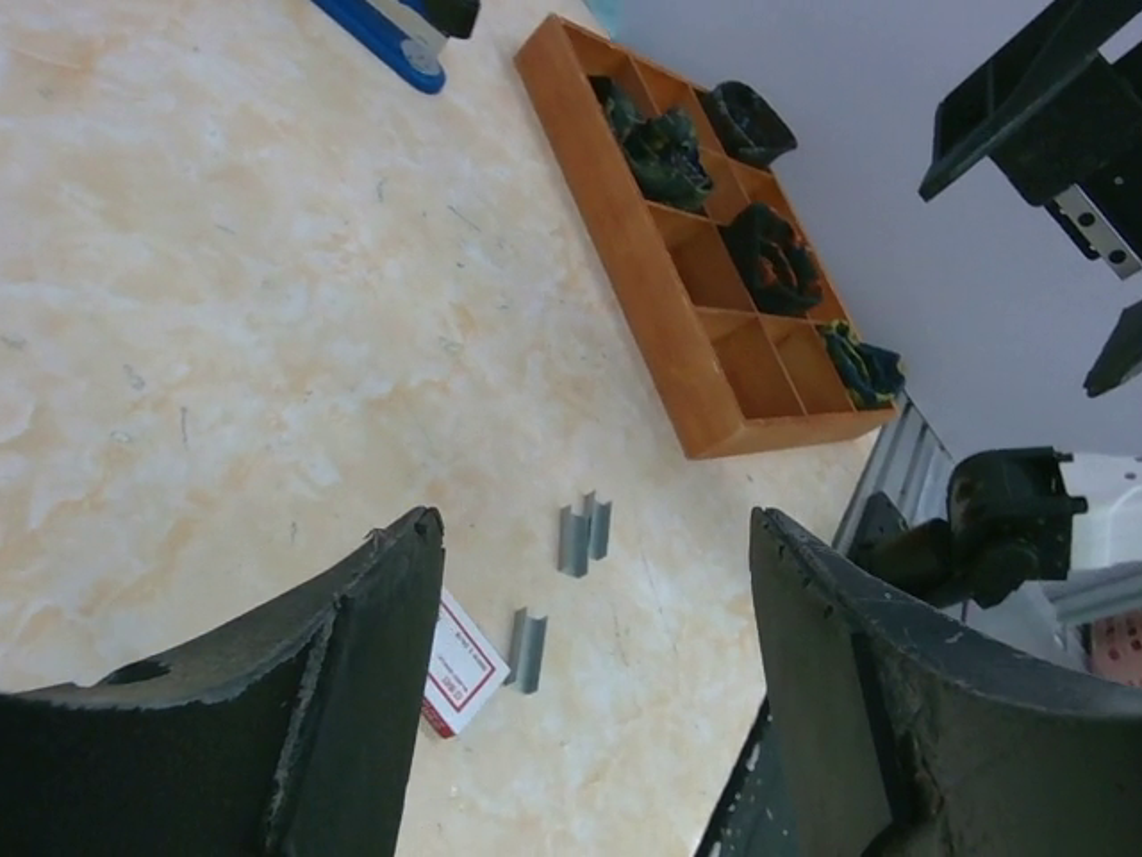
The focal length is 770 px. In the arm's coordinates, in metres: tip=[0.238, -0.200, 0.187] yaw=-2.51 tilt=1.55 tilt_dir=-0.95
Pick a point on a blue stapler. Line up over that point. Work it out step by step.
Blue stapler: at (400, 43)
Where the gripper would land: (276, 744)
Gap right in the picture ≈ -0.040 m (measured parallel to the ground, though from here the point appears right of the landing spot)
Gap up in the picture ≈ 0.412 m
Picture right, in the arm's axes = (cos(yaw), sin(yaw)) = (cos(-2.51), sin(-2.51)) = (-0.807, -0.590)
Picture up, in the arm's axes = (-sin(yaw), cos(yaw)) = (0.590, -0.807)
Move = gap right × picture right + gap up × picture up = -0.040 × (-0.807, -0.590) + 0.412 × (0.590, -0.807) = (0.275, -0.309) m
Goal = tip + move = (0.238, -0.200) + (0.275, -0.309) = (0.513, -0.509) m
Distance to move = √(0.275² + (-0.309)²) = 0.414 m
Lined up to begin with (within 0.02 m)? 0.414 ≥ 0.02, so no
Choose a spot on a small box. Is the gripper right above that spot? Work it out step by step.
Small box: at (468, 670)
Where the gripper would land: (276, 744)
Gap right in the picture ≈ 0.065 m
Gap up in the picture ≈ 0.039 m
Picture right, in the arm's axes = (cos(yaw), sin(yaw)) = (cos(-2.51), sin(-2.51)) = (-0.807, -0.590)
Picture up, in the arm's axes = (-sin(yaw), cos(yaw)) = (0.590, -0.807)
Move = gap right × picture right + gap up × picture up = 0.065 × (-0.807, -0.590) + 0.039 × (0.590, -0.807) = (-0.029, -0.070) m
Goal = tip + move = (0.238, -0.200) + (-0.029, -0.070) = (0.209, -0.270) m
Distance to move = √((-0.029)² + (-0.070)²) = 0.076 m
Lined up (within 0.02 m)? 0.076 ≥ 0.02, so no
